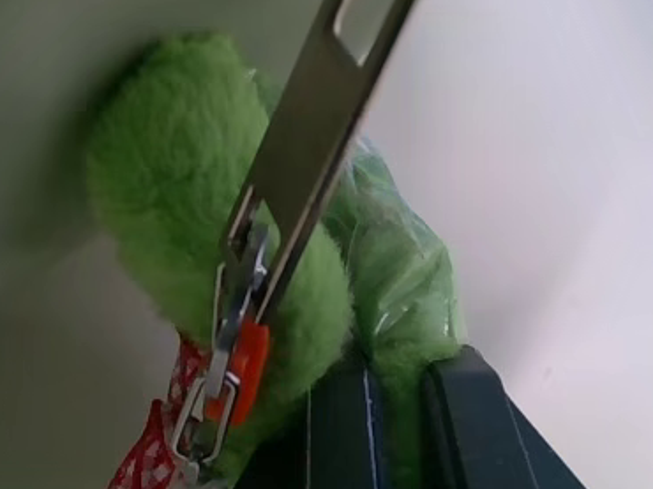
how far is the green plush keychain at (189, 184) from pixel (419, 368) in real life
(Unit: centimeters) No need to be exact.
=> about 3 centimeters
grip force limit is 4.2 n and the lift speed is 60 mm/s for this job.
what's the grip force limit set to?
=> 4.2 n
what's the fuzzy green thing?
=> a green plush toy
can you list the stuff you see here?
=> a green plush, a metal clip with an orange-red part, red and white checked fabric, clear plastic and dark gripper fingers.
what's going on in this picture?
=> a dark gripper is holding a fuzzy green plush with a metal clip and a bit of clear plastic, against a pale background.
